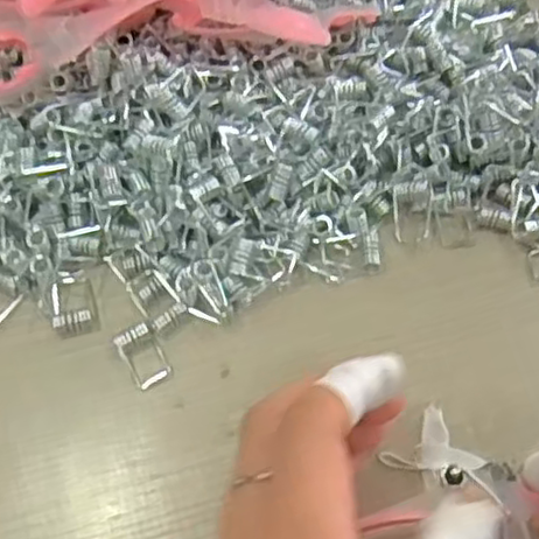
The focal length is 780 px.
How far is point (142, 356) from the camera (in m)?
0.273
